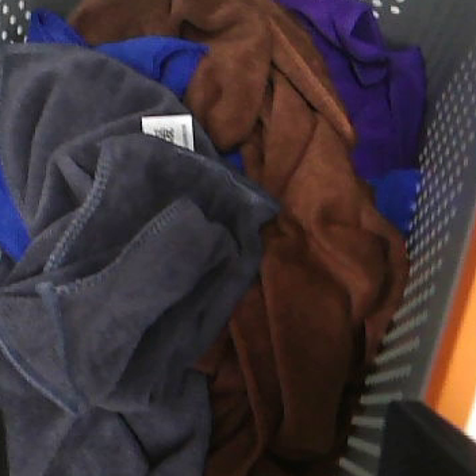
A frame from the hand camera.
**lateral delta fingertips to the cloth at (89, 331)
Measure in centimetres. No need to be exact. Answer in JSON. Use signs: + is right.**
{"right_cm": -4}

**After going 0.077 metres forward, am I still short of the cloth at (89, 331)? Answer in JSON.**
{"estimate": true}

